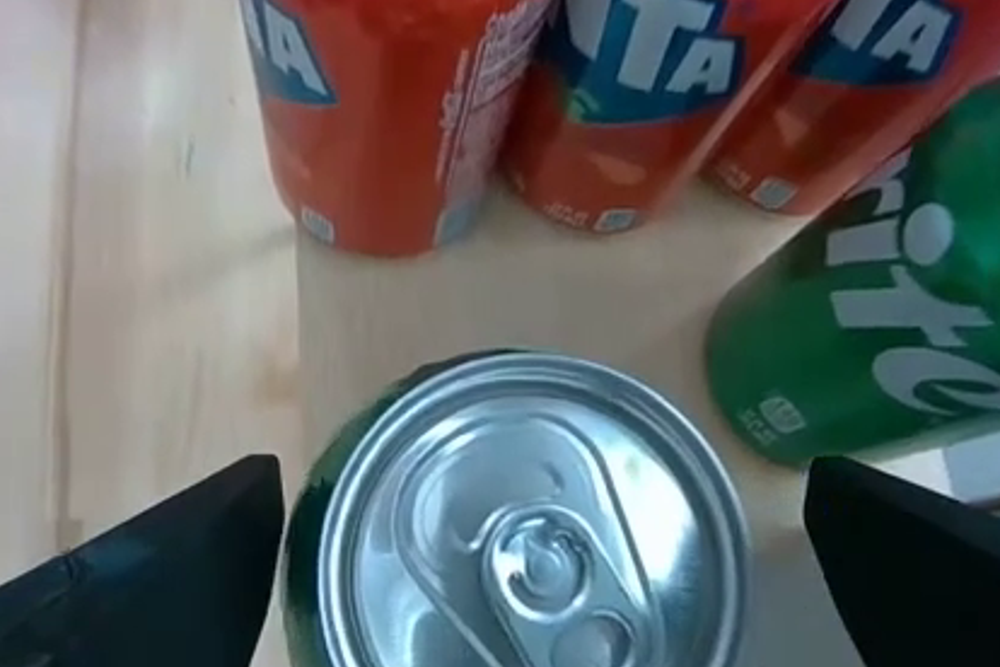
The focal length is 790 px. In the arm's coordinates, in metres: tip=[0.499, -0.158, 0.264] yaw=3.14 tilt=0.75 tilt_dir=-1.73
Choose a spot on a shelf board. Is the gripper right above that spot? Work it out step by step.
Shelf board: pixel (520, 303)
Where the gripper would land: (566, 496)
Error right in the picture ≈ 0.013 m, ignoring height (the point only appears left of the landing spot because of the viewpoint)
Error up in the picture ≈ 0.081 m
Picture right, in the arm's axes = (cos(yaw), sin(yaw)) = (cos(3.14), sin(3.14)) = (-1.000, 0.002)
Picture up, in the arm's axes = (-sin(yaw), cos(yaw)) = (-0.002, -1.000)
Move = error right * picture right + error up * picture up = 0.013 * (-1.000, 0.002) + 0.081 * (-0.002, -1.000) = (-0.013, -0.081) m
Target = tip + move = (0.499, -0.158) + (-0.013, -0.081) = (0.486, -0.239) m
Distance to move = sqrt((-0.013)^2 + (-0.081)^2) = 0.082 m
Lined up (within 0.02 m)? 0.082 >= 0.02, so no
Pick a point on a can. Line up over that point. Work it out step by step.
Can: pixel (532, 569)
Where the gripper would land: (566, 496)
Error right in the picture ≈ -0.007 m
Error up in the picture ≈ -0.011 m
Picture right, in the arm's axes = (cos(yaw), sin(yaw)) = (cos(3.14), sin(3.14)) = (-1.000, 0.002)
Picture up, in the arm's axes = (-sin(yaw), cos(yaw)) = (-0.002, -1.000)
Move = error right * picture right + error up * picture up = -0.007 * (-1.000, 0.002) + (-0.011) * (-0.002, -1.000) = (0.007, 0.011) m
Target = tip + move = (0.499, -0.158) + (0.007, 0.011) = (0.506, -0.147) m
Distance to move = sqrt(0.007^2 + 0.011^2) = 0.013 m
Lined up to begin with (within 0.02 m)? 0.013 < 0.02, so yes
